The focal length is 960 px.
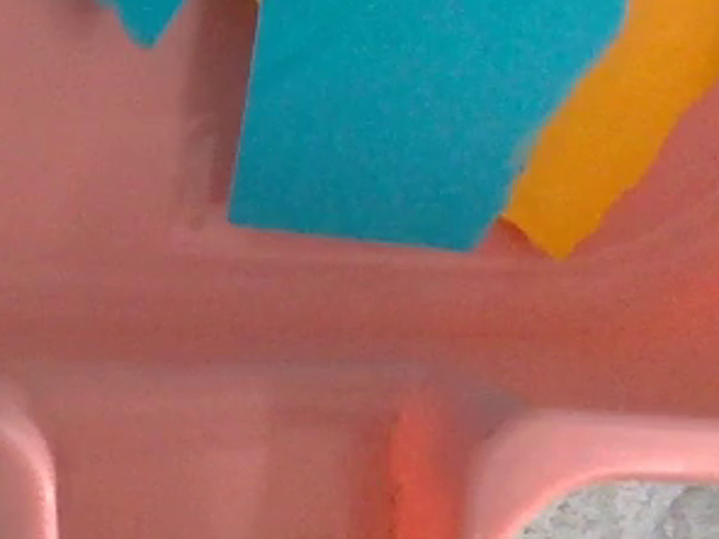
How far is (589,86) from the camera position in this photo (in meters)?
0.086

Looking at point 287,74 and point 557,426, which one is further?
point 287,74

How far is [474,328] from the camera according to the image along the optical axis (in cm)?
7.8

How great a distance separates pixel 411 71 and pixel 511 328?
22mm

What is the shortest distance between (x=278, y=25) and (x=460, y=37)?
0.049 feet

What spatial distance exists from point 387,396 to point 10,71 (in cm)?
4.2

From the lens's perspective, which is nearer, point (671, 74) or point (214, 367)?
point (214, 367)

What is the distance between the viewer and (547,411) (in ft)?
0.189

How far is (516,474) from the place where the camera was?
0.183 ft

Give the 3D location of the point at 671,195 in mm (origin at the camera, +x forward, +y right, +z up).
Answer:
(90, 27, 6)

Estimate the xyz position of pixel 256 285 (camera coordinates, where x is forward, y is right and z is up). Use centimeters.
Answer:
(8.0, -0.9, -0.1)

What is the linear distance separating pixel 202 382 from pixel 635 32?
4.9 centimetres

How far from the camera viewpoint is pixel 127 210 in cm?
8.1

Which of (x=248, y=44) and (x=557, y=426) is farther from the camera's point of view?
(x=248, y=44)

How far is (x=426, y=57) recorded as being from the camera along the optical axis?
8.1cm

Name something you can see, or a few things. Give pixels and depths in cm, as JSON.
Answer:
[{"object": "pink dustpan", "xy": [229, 345], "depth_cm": 7.1}]

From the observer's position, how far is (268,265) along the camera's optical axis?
0.082 meters

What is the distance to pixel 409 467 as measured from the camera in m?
0.061
